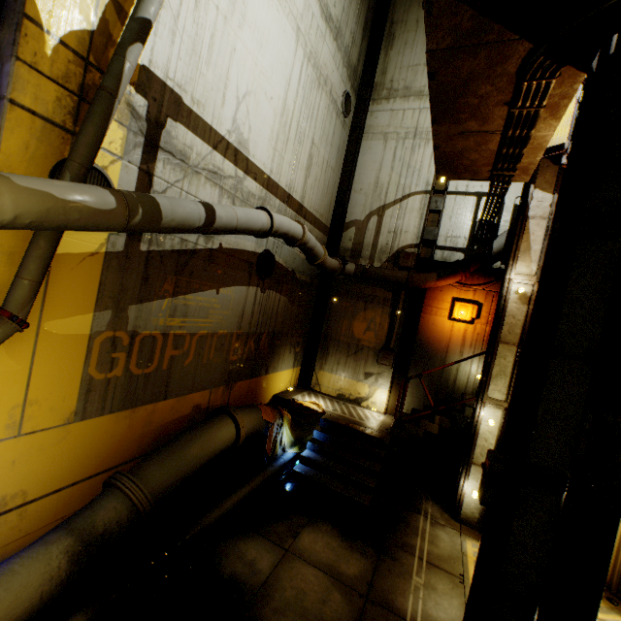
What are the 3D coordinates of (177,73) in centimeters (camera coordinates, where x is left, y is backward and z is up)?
(220, -512, 391)

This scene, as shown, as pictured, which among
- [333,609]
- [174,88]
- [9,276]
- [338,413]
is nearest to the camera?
[9,276]

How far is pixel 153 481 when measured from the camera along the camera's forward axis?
15.9ft

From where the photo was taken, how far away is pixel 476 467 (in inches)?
294

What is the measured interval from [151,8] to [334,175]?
7930 mm

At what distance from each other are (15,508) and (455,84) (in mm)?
8788

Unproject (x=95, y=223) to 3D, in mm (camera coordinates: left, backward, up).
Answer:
(2331, -3367, 942)

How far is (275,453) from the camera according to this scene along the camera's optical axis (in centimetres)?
842

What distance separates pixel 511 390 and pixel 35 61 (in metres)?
9.84

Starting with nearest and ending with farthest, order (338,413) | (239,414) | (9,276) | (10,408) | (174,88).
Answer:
(9,276) → (10,408) → (174,88) → (239,414) → (338,413)

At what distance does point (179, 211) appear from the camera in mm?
4258

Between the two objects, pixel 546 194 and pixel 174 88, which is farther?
pixel 546 194

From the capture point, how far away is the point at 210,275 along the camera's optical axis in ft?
22.0

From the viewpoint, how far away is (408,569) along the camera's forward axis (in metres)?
5.79

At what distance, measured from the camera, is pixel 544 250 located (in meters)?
7.12

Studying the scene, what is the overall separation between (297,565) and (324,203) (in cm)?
1006

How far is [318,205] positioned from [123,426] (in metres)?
8.51

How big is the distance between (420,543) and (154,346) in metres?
6.75

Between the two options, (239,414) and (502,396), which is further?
(502,396)

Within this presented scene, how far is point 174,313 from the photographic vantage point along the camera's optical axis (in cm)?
604

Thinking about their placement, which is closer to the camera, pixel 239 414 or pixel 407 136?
pixel 239 414

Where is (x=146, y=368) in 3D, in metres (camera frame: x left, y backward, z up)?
(3.03, -5.71, -1.06)

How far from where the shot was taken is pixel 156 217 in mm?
3955
